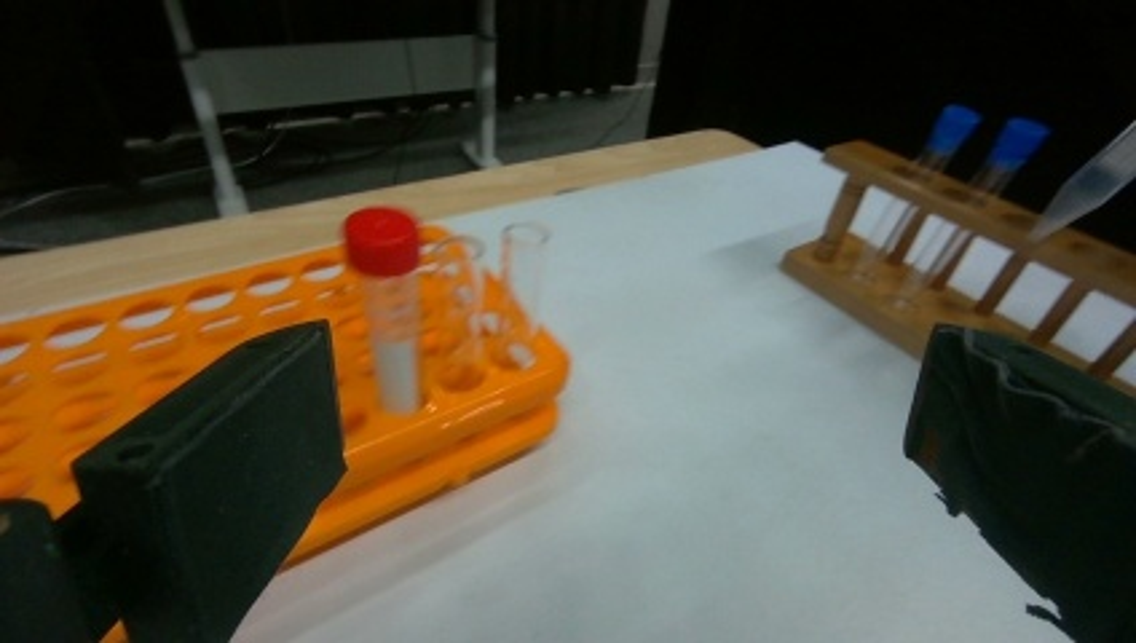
Relative to the wooden rack at pixel [1099, 266], the orange rack at pixel [100, 354] is, in the camera's directions, 400mm left, 36mm down and 43mm back.
With respect to the red cap at pixel [381, 229], the wooden rack at pixel [1099, 266] is positioned to the right in the frame.
the depth move for the red cap at pixel [381, 229] to reach the wooden rack at pixel [1099, 266], relative to the camera, is farther
Considering only the image's vertical axis, the way the red cap at pixel [381, 229] lies from the orange rack at pixel [100, 354] is up.
